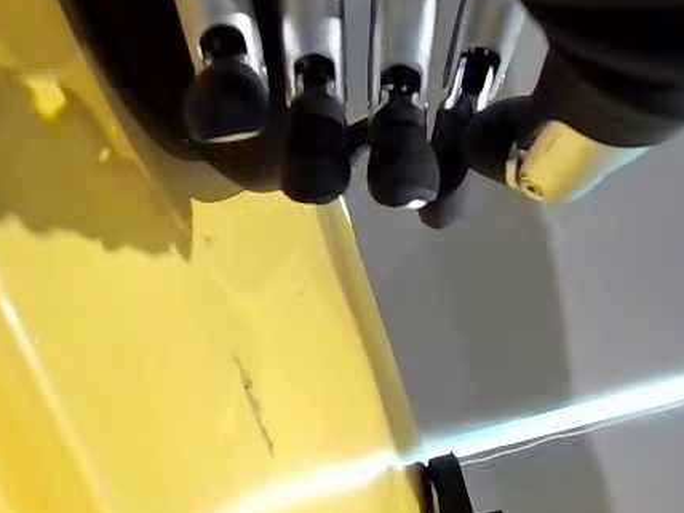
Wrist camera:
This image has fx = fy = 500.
(1) Which is nearer to the camera, would you say: pixel <633, 333> or pixel <96, 433>?
Solution: pixel <96, 433>
(2) Depth of pixel <133, 221> from the viewer? Answer in inches. Round it. Digits only.
Solution: 4
(3) how far away is pixel <291, 488> from the camera in this shot
Answer in inches. Round it. Digits only.
Solution: 5
(4) For the log: distance between pixel <96, 433> and pixel <633, 333>? Answer in inches. Round it. Digits only.
Solution: 31
(5) What's the z-distance of pixel <377, 138> from the camera? Answer in inches. Round it. Digits only.
Solution: 4
